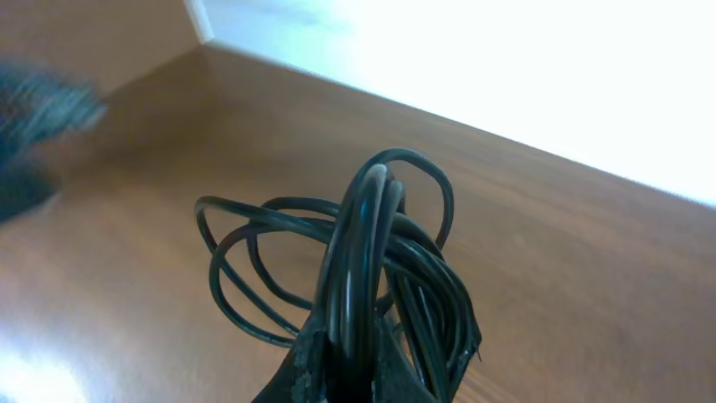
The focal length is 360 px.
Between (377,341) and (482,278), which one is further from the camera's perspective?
(482,278)

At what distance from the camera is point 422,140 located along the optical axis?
646 mm

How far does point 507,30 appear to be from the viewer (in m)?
0.52

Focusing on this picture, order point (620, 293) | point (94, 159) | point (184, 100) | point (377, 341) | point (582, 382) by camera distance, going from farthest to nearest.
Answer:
point (184, 100)
point (94, 159)
point (620, 293)
point (582, 382)
point (377, 341)

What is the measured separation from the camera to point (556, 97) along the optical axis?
1.770ft

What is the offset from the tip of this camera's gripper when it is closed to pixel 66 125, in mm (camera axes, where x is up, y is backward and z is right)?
(73, -93, -150)

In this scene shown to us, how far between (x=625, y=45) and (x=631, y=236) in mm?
246

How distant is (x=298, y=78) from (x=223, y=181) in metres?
0.33

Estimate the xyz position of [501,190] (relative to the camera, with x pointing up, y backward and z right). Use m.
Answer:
(0.014, -0.552, 0.223)

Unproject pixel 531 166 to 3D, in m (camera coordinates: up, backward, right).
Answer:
(0.054, -0.580, 0.283)

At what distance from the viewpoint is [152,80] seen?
0.88 meters

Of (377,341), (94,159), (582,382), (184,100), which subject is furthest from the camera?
(184,100)

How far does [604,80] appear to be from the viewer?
48.7 centimetres

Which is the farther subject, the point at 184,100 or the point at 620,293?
the point at 184,100

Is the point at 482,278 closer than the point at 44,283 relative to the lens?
Yes

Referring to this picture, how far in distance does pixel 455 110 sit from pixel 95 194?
2.137ft

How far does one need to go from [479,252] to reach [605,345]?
0.17 meters

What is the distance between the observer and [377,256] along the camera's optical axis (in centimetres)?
8.7

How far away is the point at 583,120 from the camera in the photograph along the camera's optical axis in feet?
1.76

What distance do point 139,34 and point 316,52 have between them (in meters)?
0.43

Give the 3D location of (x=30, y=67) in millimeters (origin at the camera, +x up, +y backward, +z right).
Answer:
(254, -694, -625)

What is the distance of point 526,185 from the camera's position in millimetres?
557

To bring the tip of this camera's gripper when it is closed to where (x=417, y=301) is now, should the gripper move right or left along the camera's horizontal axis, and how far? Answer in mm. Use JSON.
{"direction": "right", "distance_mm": 22}

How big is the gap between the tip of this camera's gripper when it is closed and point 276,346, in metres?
0.37

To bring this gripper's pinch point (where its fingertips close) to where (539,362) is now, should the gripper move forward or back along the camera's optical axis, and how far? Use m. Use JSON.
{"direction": "forward", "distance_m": 0.293}

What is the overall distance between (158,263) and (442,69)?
54.1cm

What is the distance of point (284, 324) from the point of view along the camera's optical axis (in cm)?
43.4
